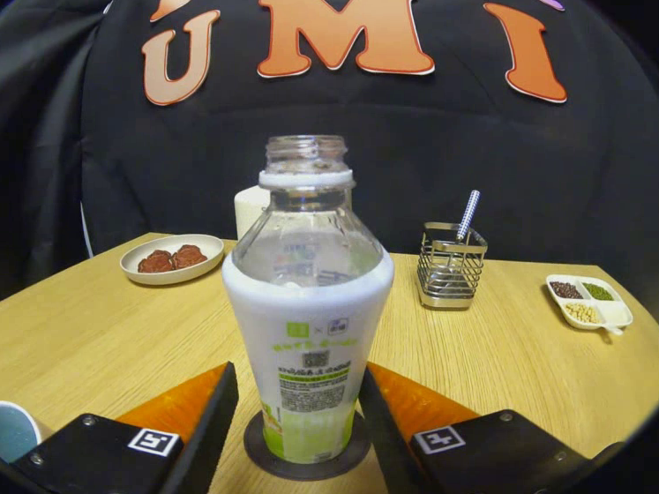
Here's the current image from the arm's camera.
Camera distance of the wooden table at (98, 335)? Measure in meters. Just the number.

0.207

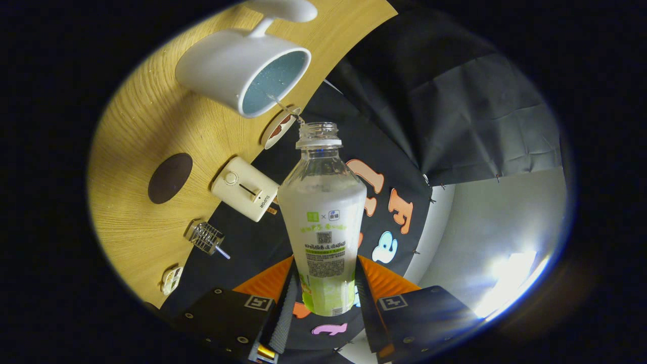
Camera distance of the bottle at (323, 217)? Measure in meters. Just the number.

0.088

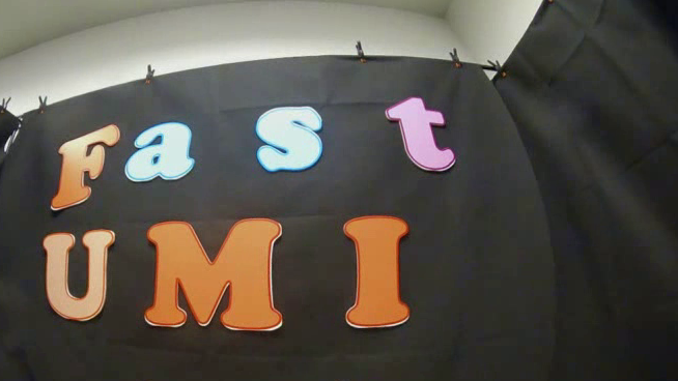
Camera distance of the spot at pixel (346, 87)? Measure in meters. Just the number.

1.076

